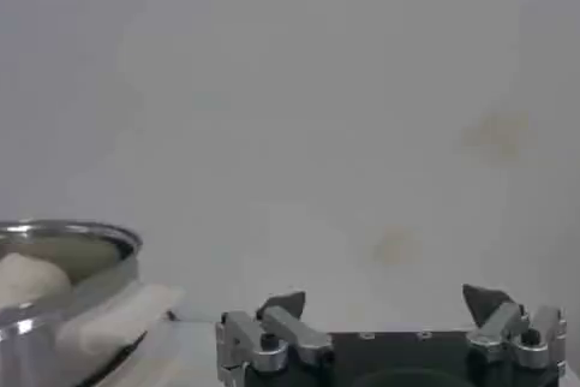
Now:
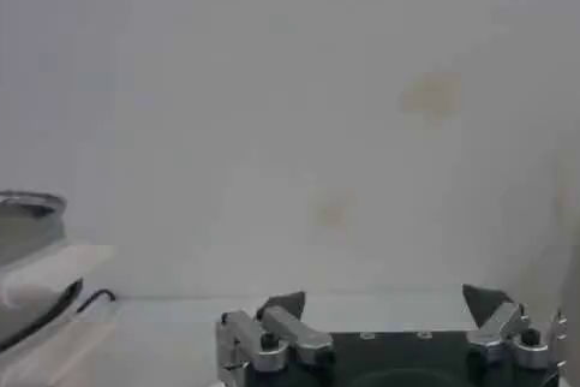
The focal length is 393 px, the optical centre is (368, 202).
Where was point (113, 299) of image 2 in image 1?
[172, 319]
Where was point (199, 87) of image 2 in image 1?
[267, 121]
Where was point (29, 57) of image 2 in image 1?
[118, 91]
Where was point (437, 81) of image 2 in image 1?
[505, 122]
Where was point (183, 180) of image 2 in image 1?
[245, 210]
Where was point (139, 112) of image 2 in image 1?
[210, 144]
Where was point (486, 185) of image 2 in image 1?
[553, 231]
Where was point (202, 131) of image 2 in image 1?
[266, 164]
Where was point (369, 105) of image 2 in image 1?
[432, 144]
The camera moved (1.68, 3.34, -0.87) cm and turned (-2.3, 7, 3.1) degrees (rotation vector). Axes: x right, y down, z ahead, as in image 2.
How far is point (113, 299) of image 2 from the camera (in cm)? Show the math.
Match in image 1: (172, 319)
Lens distortion: small
Without the rotation = (172, 319) rotated by (2.3, -7, -3.1) degrees = (118, 322)
Disparity in y = 322 - 299 = 23 px
Pixels from centre = 322 - 202 = 120 px
Depth = (focal length · move down - pixels from centre · move ahead) / disparity = (393 · 3.34 - 120 · (-0.87)) / 23 = (1312.62 - (-104.4)) / 23 = 1417.02 / 23 = 61.6 cm
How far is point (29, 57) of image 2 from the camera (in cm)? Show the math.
Match in image 1: (118, 91)
Lens distortion: small
Without the rotation = (118, 91) rotated by (2.3, -7, -3.1) degrees = (34, 79)
Disparity in y = 79 - 57 = 22 px
Pixels from centre = 79 - 202 = -123 px
Depth = (focal length · move down - pixels from centre · move ahead) / disparity = (393 · 3.34 - (-123) · (-0.87)) / 22 = (1312.62 - 107.01) / 22 = 1205.61 / 22 = 54.8 cm
